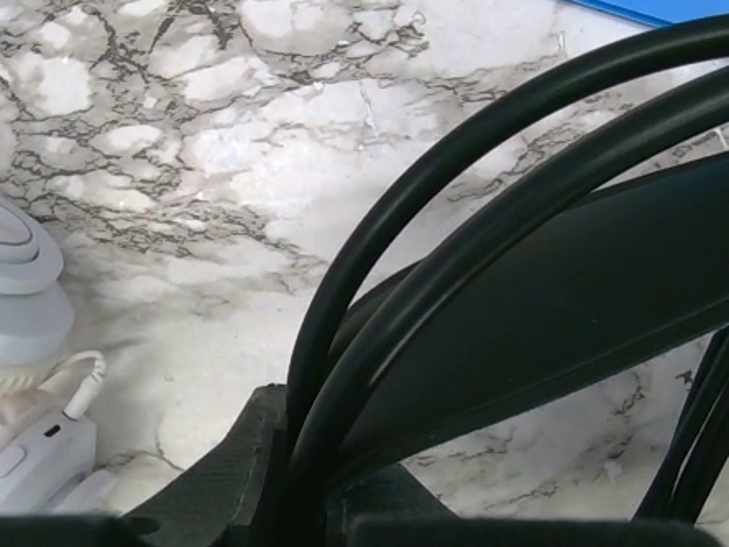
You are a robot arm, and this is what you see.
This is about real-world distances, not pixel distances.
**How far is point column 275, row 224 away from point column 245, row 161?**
Approx. 2.6 cm.

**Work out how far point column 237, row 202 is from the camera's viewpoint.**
Approx. 24.8 cm.

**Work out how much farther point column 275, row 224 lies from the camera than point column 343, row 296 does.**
Approx. 13.8 cm.

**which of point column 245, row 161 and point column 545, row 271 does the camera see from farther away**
Point column 245, row 161.

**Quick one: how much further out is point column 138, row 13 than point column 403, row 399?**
Approx. 15.2 cm.

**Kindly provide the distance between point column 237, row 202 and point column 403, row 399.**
Approx. 17.4 cm.

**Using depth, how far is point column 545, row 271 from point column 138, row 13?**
Approx. 20.5 cm.

